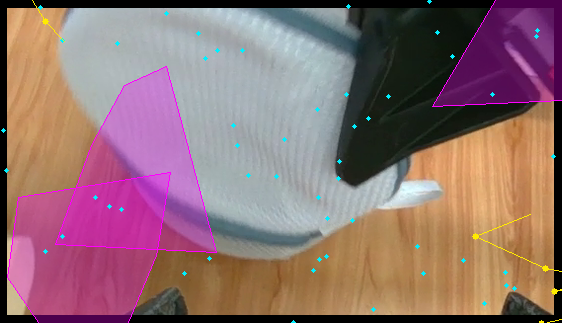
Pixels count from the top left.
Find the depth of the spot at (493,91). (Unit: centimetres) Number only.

21.9

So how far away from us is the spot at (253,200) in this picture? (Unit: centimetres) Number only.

29.5

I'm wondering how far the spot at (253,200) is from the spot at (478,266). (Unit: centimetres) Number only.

24.3

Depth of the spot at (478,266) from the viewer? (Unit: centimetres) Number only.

46.7

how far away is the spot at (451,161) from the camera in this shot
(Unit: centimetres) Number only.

50.0

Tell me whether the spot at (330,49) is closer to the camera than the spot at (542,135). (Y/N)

Y.

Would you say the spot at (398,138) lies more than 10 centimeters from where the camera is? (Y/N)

Y.

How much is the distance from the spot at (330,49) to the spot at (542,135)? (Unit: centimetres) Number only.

36.7

